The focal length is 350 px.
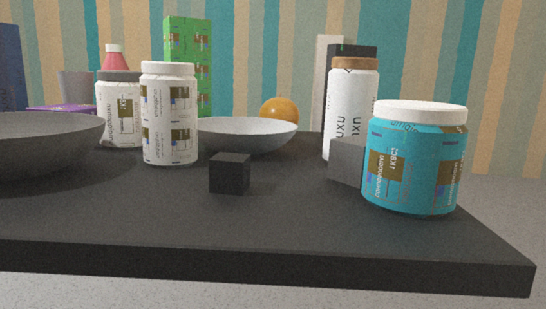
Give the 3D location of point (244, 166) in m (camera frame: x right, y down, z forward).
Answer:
(-0.029, 0.012, 0.348)

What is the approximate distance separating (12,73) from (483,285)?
28.38 inches

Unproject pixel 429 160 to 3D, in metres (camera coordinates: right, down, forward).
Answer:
(0.133, 0.005, 0.296)

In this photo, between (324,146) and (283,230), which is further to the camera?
(324,146)

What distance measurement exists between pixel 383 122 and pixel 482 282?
14.6 cm

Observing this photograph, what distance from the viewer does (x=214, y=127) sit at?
0.591 metres

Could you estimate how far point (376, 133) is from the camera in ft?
1.052

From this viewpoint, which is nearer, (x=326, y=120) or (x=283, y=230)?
(x=283, y=230)

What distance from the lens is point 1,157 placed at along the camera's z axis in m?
0.317

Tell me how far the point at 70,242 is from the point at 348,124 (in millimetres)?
333

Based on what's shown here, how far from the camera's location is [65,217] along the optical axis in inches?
11.22

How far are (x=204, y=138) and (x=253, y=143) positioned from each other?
0.227ft

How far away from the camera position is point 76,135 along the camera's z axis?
0.359 metres

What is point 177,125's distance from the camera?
0.416 meters

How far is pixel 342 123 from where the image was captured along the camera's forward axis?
454 mm

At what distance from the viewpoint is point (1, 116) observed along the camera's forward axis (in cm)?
45.6

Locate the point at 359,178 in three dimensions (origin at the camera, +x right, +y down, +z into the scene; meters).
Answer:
(0.096, 0.027, 0.384)

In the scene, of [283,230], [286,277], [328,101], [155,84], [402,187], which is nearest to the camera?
[286,277]

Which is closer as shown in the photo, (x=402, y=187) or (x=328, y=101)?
(x=402, y=187)

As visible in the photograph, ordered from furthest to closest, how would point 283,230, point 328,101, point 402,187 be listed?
point 328,101, point 402,187, point 283,230

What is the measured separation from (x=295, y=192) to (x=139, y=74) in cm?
29.4

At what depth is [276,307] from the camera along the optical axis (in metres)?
1.261

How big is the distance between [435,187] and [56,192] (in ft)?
1.162
